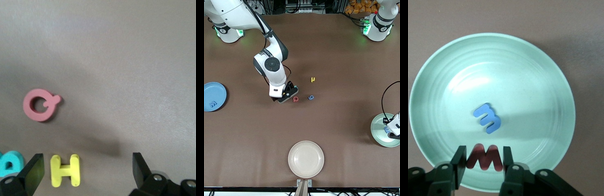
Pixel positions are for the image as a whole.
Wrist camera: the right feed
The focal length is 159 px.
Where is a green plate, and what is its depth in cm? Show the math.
Pixel: (443, 81)
Edge pixels: (410, 95), (574, 107)
Apparent size = √((574 - 410)² + (107 - 95)²) = 164 px
Actual size ≈ 19.2 cm
Distance = focal length × actual size / apparent size = 159 × 19.2 / 164 = 18.6 cm
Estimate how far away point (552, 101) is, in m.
0.189
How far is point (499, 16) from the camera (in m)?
0.188
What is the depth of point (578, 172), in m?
0.219
